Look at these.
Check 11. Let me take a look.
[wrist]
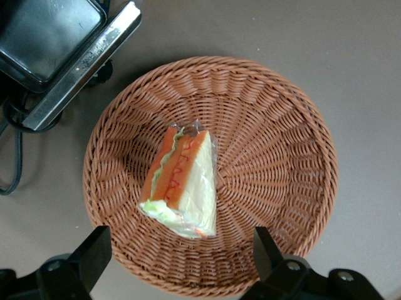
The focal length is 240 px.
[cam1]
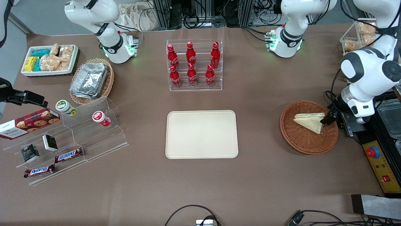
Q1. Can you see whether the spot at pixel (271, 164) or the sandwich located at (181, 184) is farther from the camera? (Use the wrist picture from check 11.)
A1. The spot at pixel (271, 164).

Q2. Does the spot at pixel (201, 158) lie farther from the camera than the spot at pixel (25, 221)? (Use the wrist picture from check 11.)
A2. No.

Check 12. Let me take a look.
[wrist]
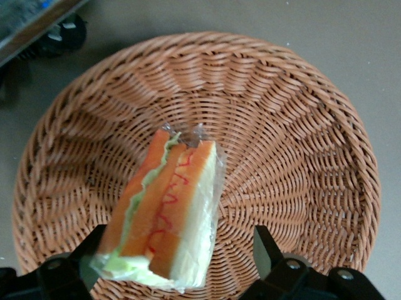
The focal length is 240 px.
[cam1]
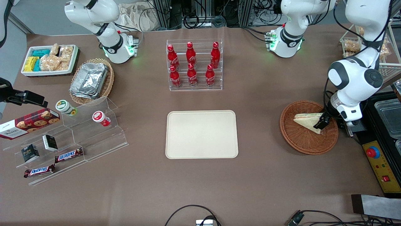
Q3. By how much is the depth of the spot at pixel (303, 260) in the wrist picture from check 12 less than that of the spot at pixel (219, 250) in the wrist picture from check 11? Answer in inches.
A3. 8.8 inches.

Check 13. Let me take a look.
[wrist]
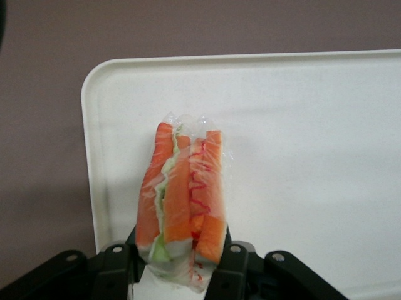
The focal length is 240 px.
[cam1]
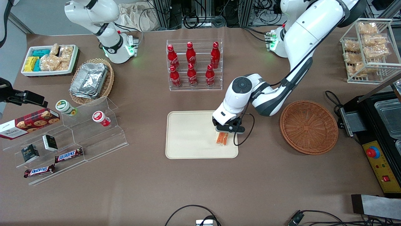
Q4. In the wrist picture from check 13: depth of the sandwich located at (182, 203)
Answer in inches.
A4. 4.3 inches.

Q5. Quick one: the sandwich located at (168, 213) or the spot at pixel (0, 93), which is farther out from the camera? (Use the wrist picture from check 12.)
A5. The spot at pixel (0, 93).

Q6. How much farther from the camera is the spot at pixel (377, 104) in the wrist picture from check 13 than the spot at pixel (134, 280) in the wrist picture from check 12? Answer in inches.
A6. 5.4 inches.

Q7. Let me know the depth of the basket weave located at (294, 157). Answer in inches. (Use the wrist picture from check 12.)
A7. 9.2 inches.

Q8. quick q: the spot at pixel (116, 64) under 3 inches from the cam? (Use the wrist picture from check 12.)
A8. No.

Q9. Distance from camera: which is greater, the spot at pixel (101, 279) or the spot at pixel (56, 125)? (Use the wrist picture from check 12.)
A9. The spot at pixel (101, 279).

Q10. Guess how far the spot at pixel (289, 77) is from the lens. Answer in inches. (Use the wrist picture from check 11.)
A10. 12.2 inches.

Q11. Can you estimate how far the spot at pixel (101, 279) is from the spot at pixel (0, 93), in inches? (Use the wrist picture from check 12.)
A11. 7.4 inches.

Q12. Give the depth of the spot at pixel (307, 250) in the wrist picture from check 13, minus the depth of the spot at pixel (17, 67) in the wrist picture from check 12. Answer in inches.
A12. 1.8 inches.

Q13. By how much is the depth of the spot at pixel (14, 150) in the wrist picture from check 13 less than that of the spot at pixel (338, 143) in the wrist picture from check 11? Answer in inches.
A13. 4.5 inches.

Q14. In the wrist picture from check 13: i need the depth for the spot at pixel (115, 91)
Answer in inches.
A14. 8.8 inches.

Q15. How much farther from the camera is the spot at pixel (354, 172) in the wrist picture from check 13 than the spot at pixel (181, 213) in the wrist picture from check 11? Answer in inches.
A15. 2.0 inches.

